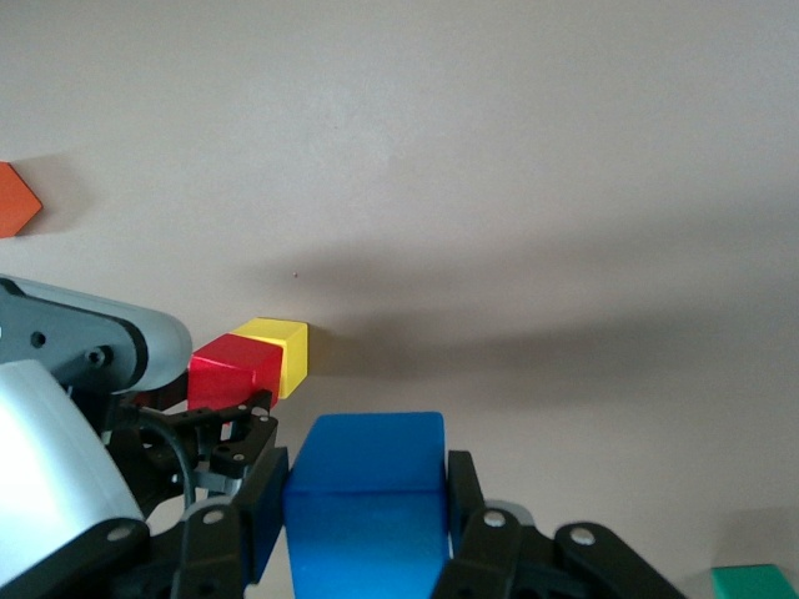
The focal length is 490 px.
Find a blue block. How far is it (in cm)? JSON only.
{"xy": [368, 499], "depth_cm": 13.6}
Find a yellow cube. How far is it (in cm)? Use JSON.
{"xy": [295, 352], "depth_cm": 39.1}
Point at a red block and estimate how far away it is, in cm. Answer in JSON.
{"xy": [231, 367], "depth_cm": 32.3}
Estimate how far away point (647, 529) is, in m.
0.41
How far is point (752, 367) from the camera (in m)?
0.36
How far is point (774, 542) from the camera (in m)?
0.39
